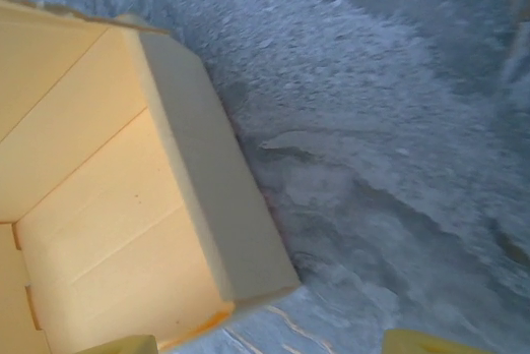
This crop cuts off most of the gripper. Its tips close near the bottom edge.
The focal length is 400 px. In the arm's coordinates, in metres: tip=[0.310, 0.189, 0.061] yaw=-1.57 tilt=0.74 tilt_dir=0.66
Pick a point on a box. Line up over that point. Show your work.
Box: at (105, 217)
Spot straight below the gripper: (335, 318)
Gap right in the image: about -0.104 m
Gap up in the image: about 0.039 m
Image right, in the arm's axes = (cos(yaw), sin(yaw)) = (cos(-1.57), sin(-1.57)) = (0.001, -1.000)
Image up, in the arm's axes = (-sin(yaw), cos(yaw)) = (1.000, 0.001)
Move = gap right * image right + gap up * image up = -0.104 * (0.001, -1.000) + 0.039 * (1.000, 0.001) = (0.039, 0.104) m
New position = tip + move = (0.310, 0.189) + (0.039, 0.104) = (0.349, 0.293) m
Distance to move = sqrt(0.039^2 + 0.104^2) = 0.111 m
Lined up before the move (within 0.02 m)? 0.111 >= 0.02, so no
